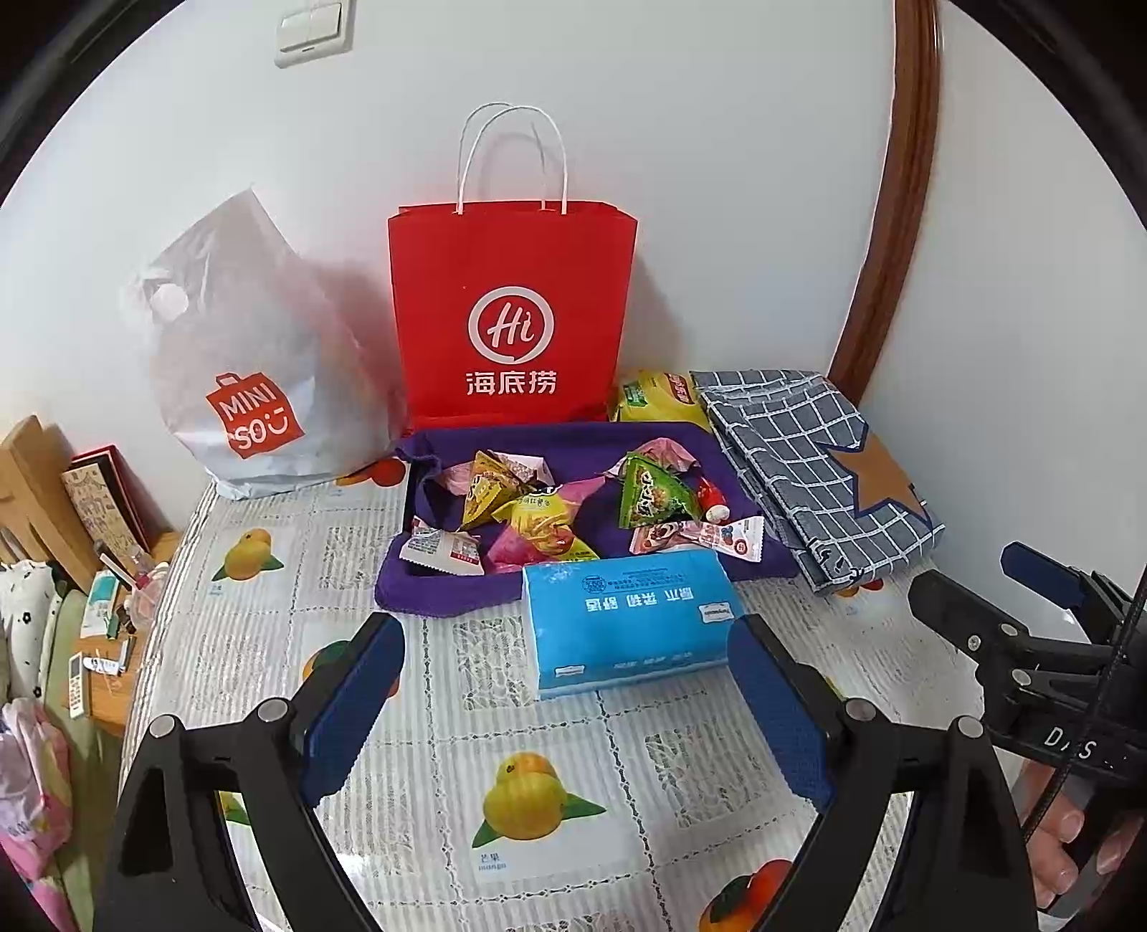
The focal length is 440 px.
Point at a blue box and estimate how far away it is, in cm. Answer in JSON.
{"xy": [607, 622], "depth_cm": 28.3}
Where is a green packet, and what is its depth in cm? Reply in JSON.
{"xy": [654, 493], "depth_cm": 39.3}
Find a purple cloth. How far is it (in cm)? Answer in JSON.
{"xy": [579, 451], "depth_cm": 50.1}
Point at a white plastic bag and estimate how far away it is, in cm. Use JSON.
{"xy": [260, 383], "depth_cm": 33.0}
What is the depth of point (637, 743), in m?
0.274
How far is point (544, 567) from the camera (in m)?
0.315
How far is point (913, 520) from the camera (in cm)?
41.9
